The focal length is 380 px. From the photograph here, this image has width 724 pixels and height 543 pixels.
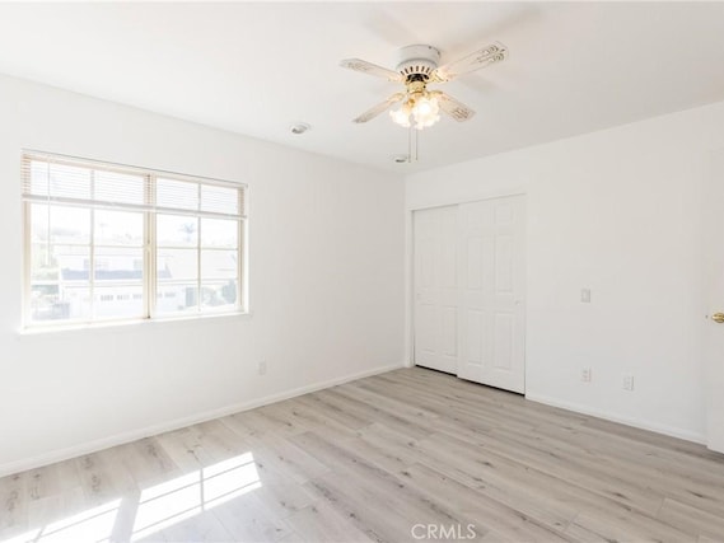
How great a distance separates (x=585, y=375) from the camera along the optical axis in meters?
3.44

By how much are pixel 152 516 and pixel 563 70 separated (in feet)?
11.4

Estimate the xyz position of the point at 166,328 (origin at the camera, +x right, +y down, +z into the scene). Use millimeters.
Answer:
(-1589, 465, 3121)

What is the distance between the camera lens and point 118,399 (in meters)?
2.89

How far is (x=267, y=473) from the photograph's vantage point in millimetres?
2468

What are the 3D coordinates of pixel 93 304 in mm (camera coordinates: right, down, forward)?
(-2003, 247, 2876)

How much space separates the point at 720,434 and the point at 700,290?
1.02 m

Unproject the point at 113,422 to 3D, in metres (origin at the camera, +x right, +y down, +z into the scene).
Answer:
(-1.85, 1.13, 2.87)

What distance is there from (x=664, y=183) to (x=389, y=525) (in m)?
3.22

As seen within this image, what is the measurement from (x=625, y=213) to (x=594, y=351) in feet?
4.06

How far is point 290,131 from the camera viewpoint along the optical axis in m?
3.42

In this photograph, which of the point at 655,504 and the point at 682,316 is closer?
the point at 655,504

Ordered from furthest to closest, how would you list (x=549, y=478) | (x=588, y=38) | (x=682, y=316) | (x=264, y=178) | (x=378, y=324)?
(x=378, y=324), (x=264, y=178), (x=682, y=316), (x=549, y=478), (x=588, y=38)

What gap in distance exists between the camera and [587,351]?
3.44 m

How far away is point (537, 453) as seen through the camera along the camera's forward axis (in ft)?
8.89

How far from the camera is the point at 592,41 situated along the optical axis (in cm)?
202

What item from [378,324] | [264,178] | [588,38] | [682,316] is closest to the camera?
[588,38]

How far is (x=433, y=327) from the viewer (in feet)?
16.0

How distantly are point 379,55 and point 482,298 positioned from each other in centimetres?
291

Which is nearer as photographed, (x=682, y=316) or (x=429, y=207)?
(x=682, y=316)

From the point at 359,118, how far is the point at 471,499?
7.79ft

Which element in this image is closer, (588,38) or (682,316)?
(588,38)

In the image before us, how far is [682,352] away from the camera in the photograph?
294cm
